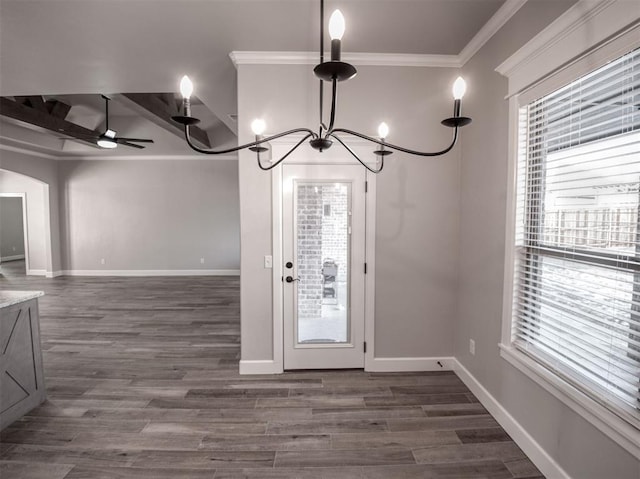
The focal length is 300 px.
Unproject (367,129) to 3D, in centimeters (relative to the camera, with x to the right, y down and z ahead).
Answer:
(43, -99, 269)

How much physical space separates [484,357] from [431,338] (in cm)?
54

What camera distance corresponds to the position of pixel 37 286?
6281 mm

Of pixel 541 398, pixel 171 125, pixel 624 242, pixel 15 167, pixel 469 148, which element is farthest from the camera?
pixel 15 167

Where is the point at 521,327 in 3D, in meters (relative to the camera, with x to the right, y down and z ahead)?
(1.34, 0.58, 1.97)

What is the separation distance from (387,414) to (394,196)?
1.80 metres

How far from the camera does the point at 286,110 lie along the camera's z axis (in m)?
2.65

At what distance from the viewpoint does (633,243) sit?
1271 mm

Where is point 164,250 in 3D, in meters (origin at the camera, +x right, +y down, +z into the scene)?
(-3.85, 0.27, 7.36)

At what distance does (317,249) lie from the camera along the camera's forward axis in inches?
110

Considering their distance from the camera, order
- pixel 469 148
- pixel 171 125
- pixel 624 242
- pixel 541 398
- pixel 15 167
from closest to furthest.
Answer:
1. pixel 624 242
2. pixel 541 398
3. pixel 469 148
4. pixel 171 125
5. pixel 15 167

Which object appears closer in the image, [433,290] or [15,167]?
[433,290]

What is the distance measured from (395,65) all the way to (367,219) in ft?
4.61

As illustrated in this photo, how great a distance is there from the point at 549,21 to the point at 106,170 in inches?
338

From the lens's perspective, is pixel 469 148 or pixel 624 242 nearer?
pixel 624 242

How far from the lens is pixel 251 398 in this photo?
2447 mm

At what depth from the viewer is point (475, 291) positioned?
2480mm

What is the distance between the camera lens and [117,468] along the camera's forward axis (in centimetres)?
178

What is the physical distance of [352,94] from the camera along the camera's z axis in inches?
105

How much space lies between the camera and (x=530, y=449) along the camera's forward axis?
6.01ft

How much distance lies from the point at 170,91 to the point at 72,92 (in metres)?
1.21

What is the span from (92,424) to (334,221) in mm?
2416

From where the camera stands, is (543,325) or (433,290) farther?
(433,290)
